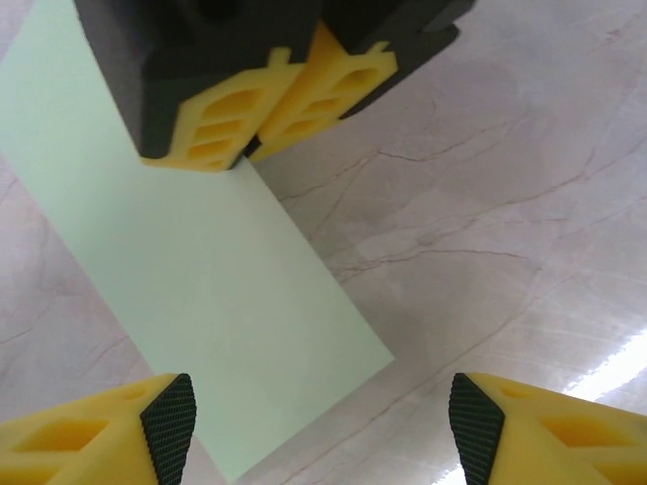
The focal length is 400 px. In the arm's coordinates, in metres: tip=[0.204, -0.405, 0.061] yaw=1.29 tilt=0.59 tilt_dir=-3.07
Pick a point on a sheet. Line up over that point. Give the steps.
Sheet: pixel (203, 303)
Going straight down, the gripper lands at: (347, 361)
Offset right in the picture ≈ -0.053 m
Offset up in the picture ≈ 0.019 m
Picture right, in the arm's axes = (cos(yaw), sin(yaw)) = (cos(1.29), sin(1.29)) = (0.277, 0.961)
Picture up, in the arm's axes = (-sin(yaw), cos(yaw)) = (-0.961, 0.277)
Move = offset right × picture right + offset up × picture up = -0.053 × (0.277, 0.961) + 0.019 × (-0.961, 0.277) = (-0.033, -0.046) m
New position = tip + move = (0.204, -0.405) + (-0.033, -0.046) = (0.171, -0.451) m
Length of the move = √((-0.033)² + (-0.046)²) = 0.057 m
Lined up before moving (within 0.02 m)? 0.057 ≥ 0.02, so no
